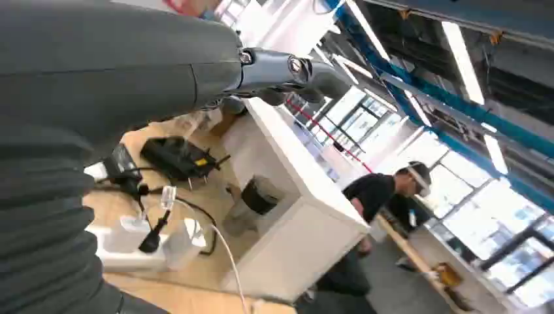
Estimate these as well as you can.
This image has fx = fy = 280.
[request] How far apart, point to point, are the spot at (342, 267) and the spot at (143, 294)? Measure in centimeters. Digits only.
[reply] 160.9
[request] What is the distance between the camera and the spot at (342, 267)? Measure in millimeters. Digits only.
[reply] 1807
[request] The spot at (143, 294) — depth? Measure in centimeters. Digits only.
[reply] 40.0
